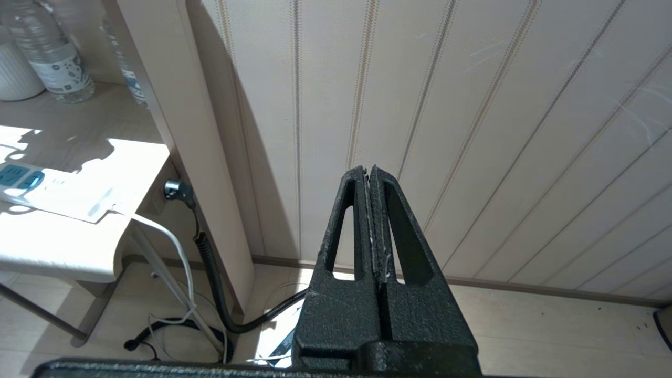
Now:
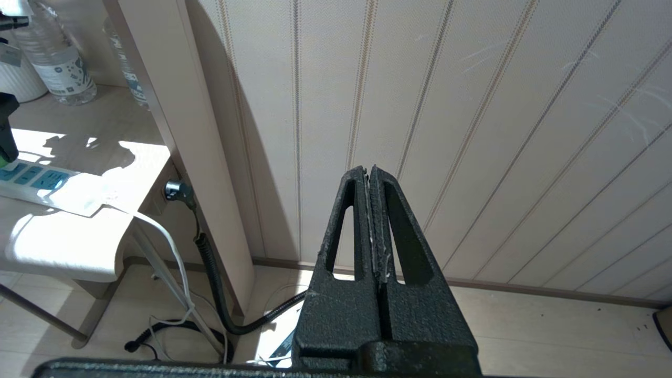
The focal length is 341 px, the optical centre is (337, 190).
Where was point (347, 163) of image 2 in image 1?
[347, 163]
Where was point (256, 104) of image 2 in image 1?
[256, 102]
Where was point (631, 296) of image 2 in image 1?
[631, 295]
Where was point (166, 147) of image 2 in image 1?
[165, 146]
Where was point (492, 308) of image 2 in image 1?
[492, 307]
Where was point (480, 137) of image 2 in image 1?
[481, 136]
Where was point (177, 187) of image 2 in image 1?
[177, 186]
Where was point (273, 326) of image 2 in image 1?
[273, 325]
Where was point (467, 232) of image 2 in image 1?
[468, 231]
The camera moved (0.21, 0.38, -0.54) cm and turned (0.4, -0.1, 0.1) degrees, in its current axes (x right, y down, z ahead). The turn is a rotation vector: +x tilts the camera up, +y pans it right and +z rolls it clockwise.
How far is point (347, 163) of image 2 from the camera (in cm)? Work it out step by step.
Match in image 1: (347, 163)
Lens distortion: small
With the camera's turn undone = (347, 163) rotated by (-0.4, 0.1, -0.1) degrees = (348, 165)
Disparity in y = 165 - 163 = 2 px, too small to triangulate
Estimated depth: about 84.7 cm
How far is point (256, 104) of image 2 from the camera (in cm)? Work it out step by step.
Match in image 1: (256, 102)
Lens distortion: small
With the camera's turn undone = (256, 102) rotated by (-0.4, 0.1, -0.1) degrees = (257, 105)
Disparity in x = 257 - 256 = 1 px, too small to triangulate
Estimated depth: about 75.2 cm
